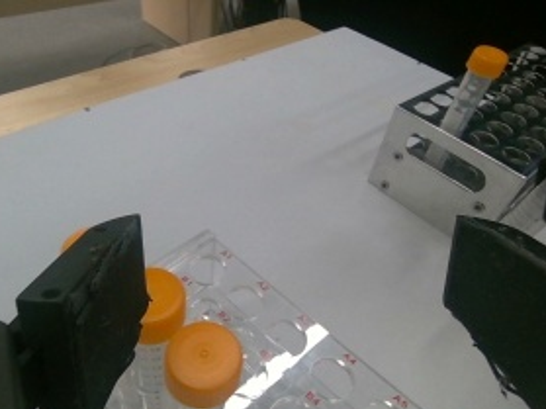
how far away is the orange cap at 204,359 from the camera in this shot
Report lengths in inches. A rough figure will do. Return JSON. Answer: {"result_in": 4}
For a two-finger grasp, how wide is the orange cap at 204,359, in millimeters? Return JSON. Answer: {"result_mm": 20}
